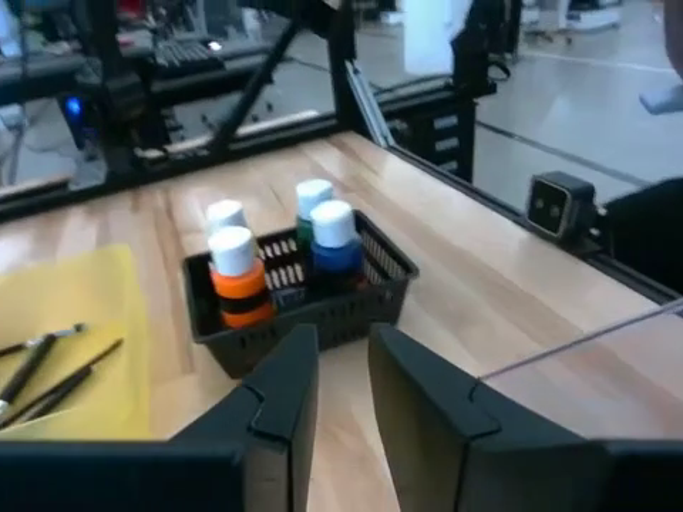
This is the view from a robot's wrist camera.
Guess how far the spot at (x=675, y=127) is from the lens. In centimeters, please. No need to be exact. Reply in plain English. Looking through the camera, the spot at (x=675, y=127) is about 271 centimeters away.
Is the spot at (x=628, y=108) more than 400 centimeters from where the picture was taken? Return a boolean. False
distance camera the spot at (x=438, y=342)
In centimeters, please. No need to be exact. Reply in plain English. The estimated depth of the spot at (x=438, y=342) from the camera is 33 centimeters.
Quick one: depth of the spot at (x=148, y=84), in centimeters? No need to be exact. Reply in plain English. Along the camera's viewing axis, the spot at (x=148, y=84) is 106 centimeters out.
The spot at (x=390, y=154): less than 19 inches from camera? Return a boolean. False
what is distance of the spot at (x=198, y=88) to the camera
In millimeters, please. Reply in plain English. The range from the camera to the spot at (x=198, y=88) is 1086 millimeters.
